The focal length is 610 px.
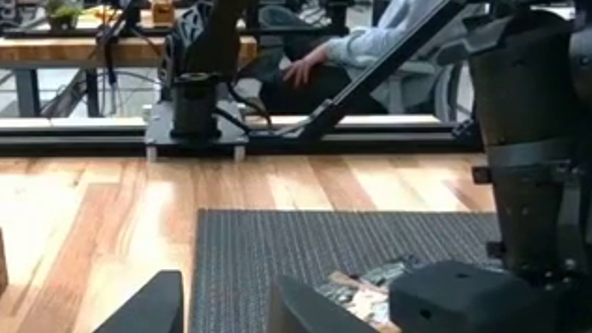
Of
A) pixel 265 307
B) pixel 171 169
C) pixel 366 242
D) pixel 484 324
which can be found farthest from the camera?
pixel 171 169

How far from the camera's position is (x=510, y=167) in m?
0.31

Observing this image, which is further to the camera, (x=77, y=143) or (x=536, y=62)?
(x=77, y=143)

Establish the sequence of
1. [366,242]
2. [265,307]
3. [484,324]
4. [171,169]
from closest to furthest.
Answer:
[484,324] → [265,307] → [366,242] → [171,169]

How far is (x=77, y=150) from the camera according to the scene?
744mm

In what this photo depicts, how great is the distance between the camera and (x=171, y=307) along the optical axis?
0.08 meters

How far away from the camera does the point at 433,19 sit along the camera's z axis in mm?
716

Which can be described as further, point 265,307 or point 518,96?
point 265,307

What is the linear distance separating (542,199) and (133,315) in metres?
0.26

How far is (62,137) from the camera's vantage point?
2.451 feet

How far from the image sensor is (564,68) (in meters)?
0.29

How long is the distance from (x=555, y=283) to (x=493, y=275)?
0.088 ft

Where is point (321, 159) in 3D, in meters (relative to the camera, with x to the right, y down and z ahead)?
(0.027, -0.007, 0.756)

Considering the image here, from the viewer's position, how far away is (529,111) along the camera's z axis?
29.7cm

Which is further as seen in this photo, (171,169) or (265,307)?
(171,169)

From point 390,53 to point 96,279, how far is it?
434 mm

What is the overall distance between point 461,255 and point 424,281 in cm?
23.2

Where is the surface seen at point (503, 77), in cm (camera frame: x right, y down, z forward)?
(9.2, -4.0, 30.0)

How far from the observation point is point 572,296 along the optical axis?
30.4cm

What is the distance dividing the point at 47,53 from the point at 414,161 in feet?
3.26

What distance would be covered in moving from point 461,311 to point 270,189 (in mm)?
387

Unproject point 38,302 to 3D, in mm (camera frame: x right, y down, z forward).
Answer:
(-191, 101, 422)

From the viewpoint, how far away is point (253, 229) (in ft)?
1.82
